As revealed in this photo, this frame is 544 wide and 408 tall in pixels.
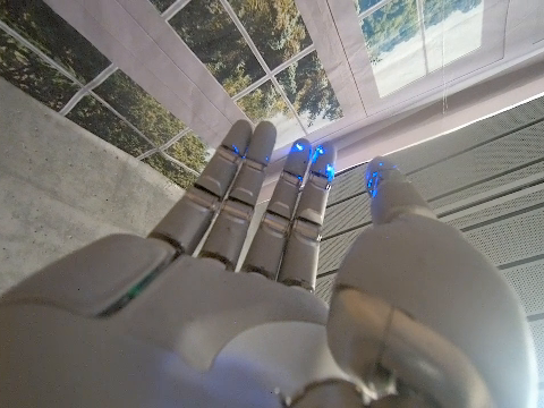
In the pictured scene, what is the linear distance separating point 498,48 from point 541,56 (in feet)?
0.399

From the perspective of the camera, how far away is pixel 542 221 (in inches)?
38.94

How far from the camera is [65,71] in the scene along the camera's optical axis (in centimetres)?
61.5

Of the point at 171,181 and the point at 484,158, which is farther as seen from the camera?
the point at 484,158

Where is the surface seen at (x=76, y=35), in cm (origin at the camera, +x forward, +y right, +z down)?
(55.1, -38.0, -30.5)

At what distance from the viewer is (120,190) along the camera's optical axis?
0.777 metres

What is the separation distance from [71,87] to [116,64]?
0.455 feet

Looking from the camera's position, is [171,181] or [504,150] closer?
[171,181]

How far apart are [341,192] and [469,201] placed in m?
0.660

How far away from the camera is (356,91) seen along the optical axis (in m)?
0.643

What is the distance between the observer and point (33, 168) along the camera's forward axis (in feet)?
2.022

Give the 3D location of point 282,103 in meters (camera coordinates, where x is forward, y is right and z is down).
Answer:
(0.675, 0.032, -0.242)

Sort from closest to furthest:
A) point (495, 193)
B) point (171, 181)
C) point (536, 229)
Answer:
point (171, 181) < point (536, 229) < point (495, 193)

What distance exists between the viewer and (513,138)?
1.143 metres

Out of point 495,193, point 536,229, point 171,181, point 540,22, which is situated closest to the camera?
point 540,22

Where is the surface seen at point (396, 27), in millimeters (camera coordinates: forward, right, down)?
(531, 267, -347)

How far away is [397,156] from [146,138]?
1.264 metres

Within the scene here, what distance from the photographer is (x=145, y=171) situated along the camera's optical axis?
863 millimetres

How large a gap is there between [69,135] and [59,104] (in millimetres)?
68

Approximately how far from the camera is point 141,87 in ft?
2.076

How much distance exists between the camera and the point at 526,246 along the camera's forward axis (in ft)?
3.258

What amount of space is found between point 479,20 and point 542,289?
105.0cm

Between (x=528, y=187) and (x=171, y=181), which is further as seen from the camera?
(x=528, y=187)
